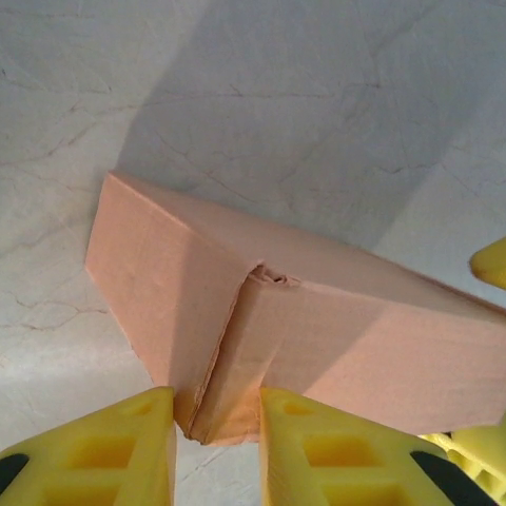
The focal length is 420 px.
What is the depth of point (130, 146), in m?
0.168
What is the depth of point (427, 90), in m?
0.259
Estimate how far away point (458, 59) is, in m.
0.269
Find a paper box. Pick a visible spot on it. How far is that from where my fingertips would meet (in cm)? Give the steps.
Where the fingertips would meet: at (216, 411), depth ~ 9.3 cm
Paper box: at (232, 303), depth ~ 8.5 cm
Ahead = object depth - fingertip depth = 8.5 - 9.3 = -0.8 cm
Right of the fingertips ~ 0.3 cm
Down from the fingertips ~ -2.5 cm
Straight-line distance = sqrt(ahead**2 + right**2 + down**2) = sqrt((-0.8)**2 + 0.3**2 + (-2.5)**2) = 2.6 cm
